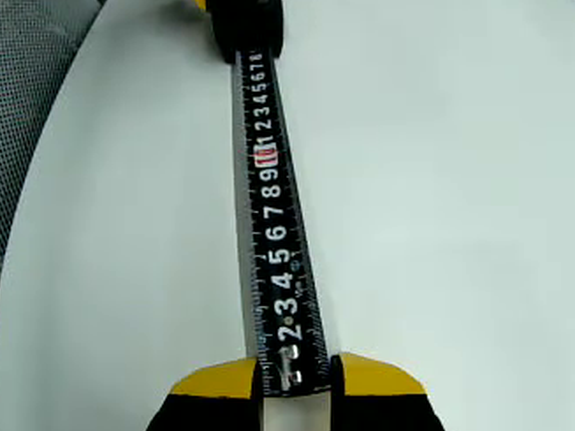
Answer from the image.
So how far away from us is the spot at pixel (519, 357) in this picture? Report lengths in millimeters. Answer in JSON.
Answer: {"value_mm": 127}
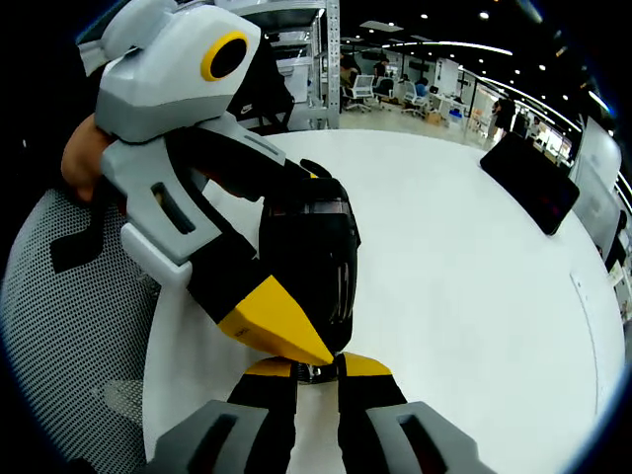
So how far away from us is the spot at pixel (417, 194) in this picture? Report lengths in millimeters. Answer in JSON.
Answer: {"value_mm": 237}
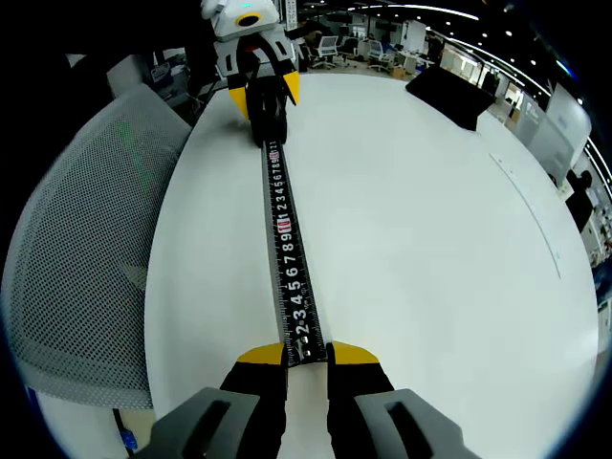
So how far away from us is the spot at pixel (164, 219) in this picture? Report lengths in millimeters. Answer in JSON.
Answer: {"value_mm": 184}
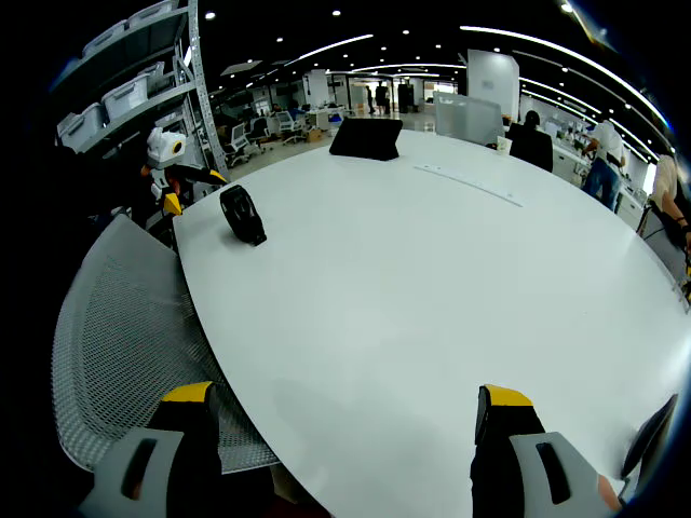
So how far away from us is the spot at pixel (273, 109) in this picture? Report lengths in millimeters. Answer in JSON.
Answer: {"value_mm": 3971}
